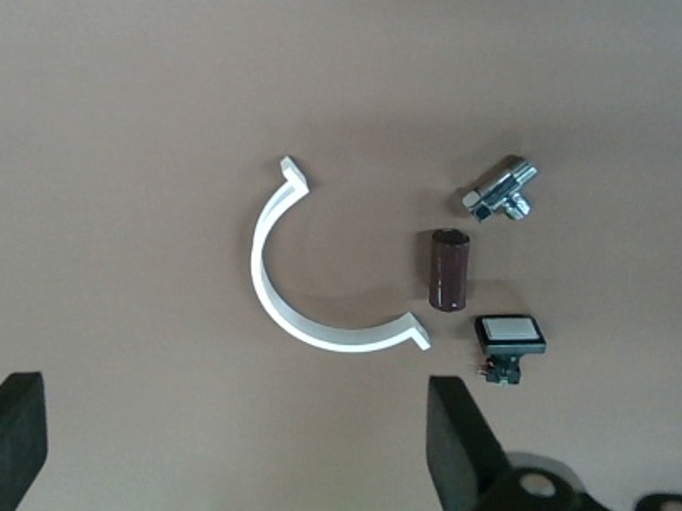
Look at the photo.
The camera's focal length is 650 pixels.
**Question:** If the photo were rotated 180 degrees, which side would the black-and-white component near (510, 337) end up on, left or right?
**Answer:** left

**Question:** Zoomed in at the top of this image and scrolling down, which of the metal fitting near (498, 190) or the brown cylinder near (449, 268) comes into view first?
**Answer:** the metal fitting

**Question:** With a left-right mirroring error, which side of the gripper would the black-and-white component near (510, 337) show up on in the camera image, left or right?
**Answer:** left

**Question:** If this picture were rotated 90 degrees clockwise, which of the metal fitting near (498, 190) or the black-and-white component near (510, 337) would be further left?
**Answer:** the black-and-white component

